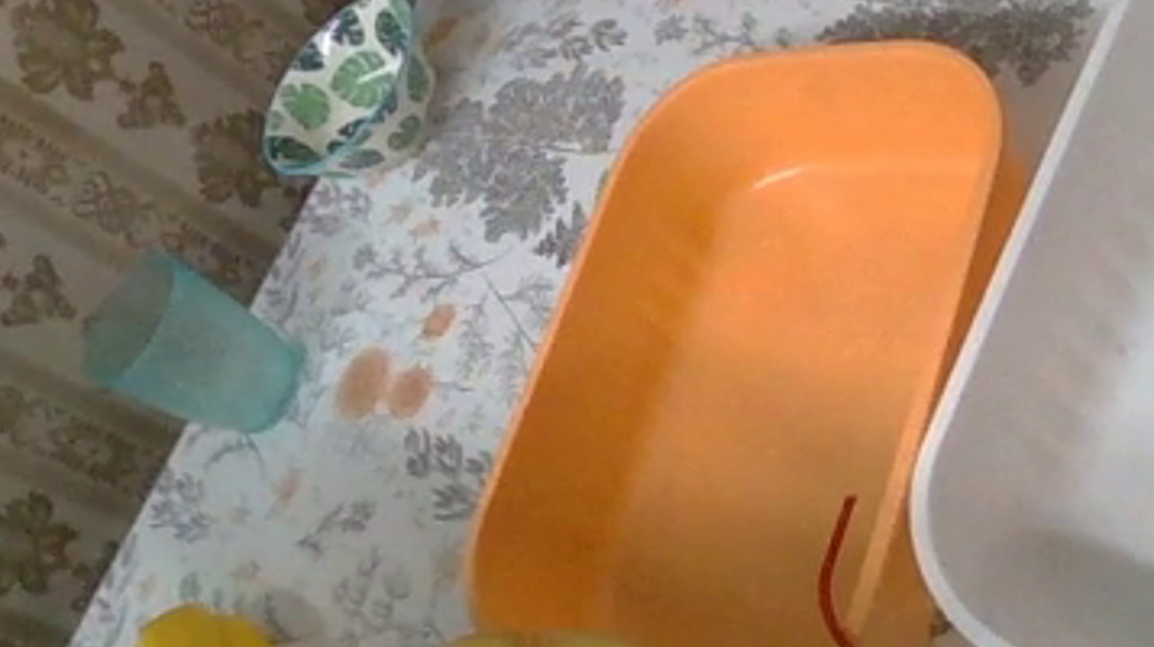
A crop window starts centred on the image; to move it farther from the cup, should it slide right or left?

right

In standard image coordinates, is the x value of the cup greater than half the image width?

no

